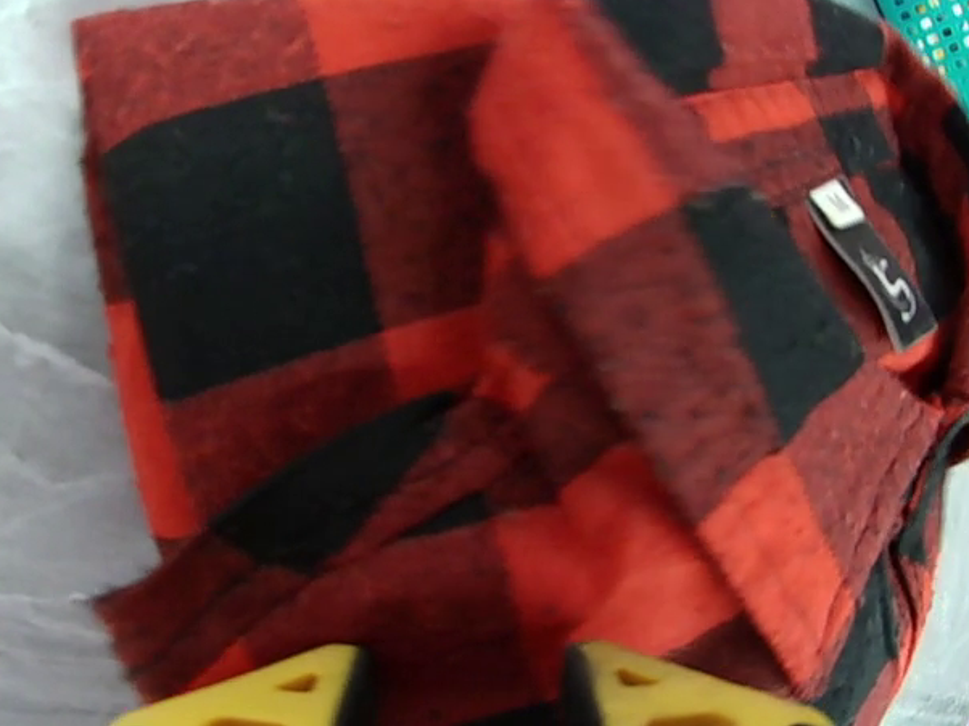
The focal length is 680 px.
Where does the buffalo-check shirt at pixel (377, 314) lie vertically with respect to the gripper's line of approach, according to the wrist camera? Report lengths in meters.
up: 0.036 metres
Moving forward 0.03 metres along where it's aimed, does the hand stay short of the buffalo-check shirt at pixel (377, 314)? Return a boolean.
true
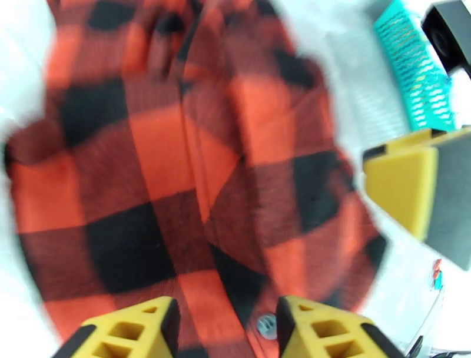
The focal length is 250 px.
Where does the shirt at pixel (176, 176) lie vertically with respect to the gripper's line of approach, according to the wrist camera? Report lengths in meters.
up: 0.030 metres
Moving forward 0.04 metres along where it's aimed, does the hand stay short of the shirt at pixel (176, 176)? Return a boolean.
true
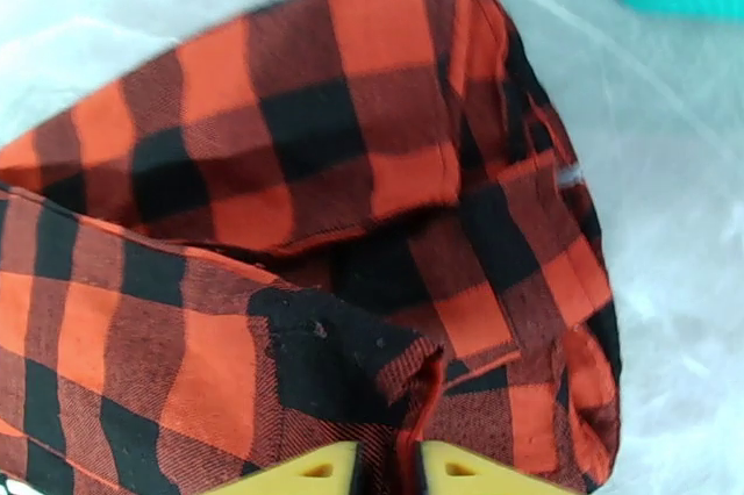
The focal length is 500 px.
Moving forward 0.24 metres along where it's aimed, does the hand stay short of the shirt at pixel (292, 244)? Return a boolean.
false
